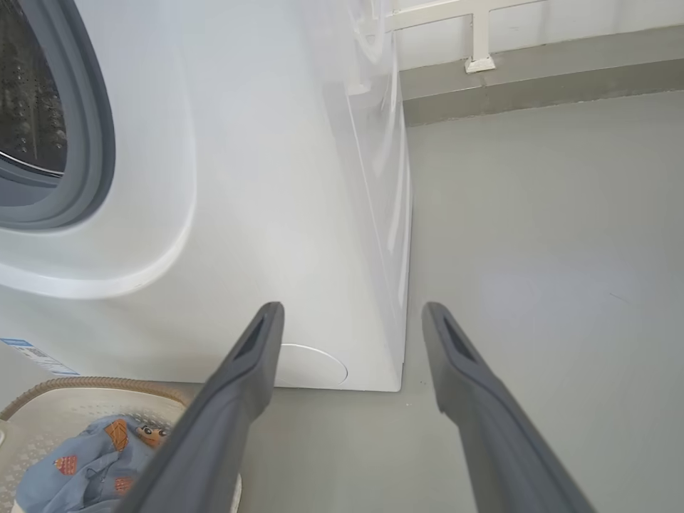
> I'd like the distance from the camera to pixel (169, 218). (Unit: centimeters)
roughly 27.4 cm
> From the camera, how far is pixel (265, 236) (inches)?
roughly 9.8 in
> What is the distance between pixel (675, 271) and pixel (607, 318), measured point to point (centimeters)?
roughly 12.6 cm
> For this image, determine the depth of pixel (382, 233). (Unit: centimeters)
roughly 29.2 cm
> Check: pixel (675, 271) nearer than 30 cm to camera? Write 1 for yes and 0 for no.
0
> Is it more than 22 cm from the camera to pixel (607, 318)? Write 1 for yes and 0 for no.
1
